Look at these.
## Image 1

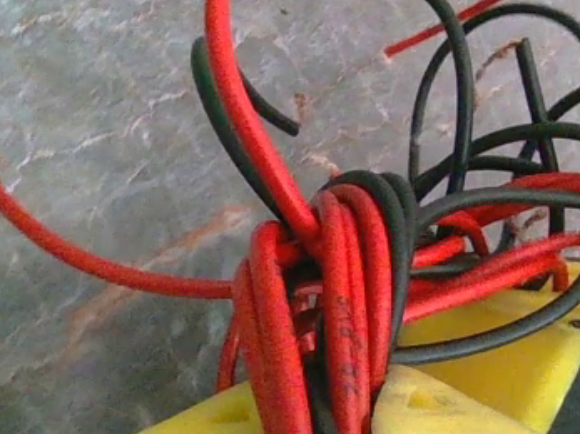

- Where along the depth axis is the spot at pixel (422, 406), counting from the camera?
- The spot at pixel (422, 406) is at a depth of 82 millimeters.
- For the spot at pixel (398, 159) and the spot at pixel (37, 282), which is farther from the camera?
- When the spot at pixel (398, 159) and the spot at pixel (37, 282) are compared by camera distance, the farther is the spot at pixel (398, 159).
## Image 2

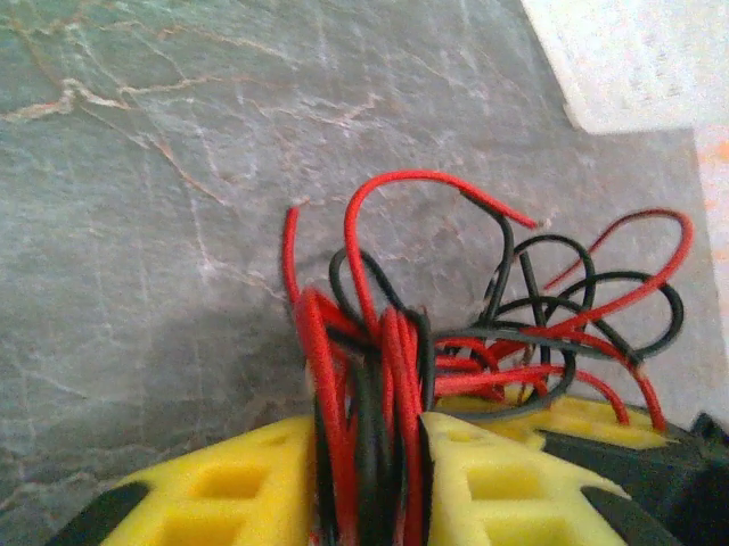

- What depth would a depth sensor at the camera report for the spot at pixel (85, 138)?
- The spot at pixel (85, 138) appears at a camera distance of 108 millimeters.
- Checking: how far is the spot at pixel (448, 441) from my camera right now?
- From the viewpoint of this photo, the spot at pixel (448, 441) is 78 millimeters away.
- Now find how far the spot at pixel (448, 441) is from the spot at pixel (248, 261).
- The distance of the spot at pixel (248, 261) from the spot at pixel (448, 441) is about 80 millimeters.
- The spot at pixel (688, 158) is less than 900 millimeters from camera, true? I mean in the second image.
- Yes
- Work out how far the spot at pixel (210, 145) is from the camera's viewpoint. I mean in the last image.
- The spot at pixel (210, 145) lies at roughly 129 millimeters from the camera.
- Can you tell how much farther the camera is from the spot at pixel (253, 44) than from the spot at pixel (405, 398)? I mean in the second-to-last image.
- Subtracting the depth of the spot at pixel (405, 398) from that of the spot at pixel (253, 44) gives 97 millimeters.
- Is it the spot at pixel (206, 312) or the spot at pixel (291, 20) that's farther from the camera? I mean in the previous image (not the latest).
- Of the two, the spot at pixel (206, 312) and the spot at pixel (291, 20), the farther is the spot at pixel (291, 20).
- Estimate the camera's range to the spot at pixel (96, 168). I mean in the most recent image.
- Along the camera's viewing axis, the spot at pixel (96, 168) is 109 millimeters out.
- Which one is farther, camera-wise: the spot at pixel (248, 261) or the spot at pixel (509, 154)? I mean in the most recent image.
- Checking the spot at pixel (248, 261) against the spot at pixel (509, 154), the farther from the camera turns out to be the spot at pixel (509, 154).
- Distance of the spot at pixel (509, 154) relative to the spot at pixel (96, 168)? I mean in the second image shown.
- The distance of the spot at pixel (96, 168) from the spot at pixel (509, 154) is about 204 millimeters.
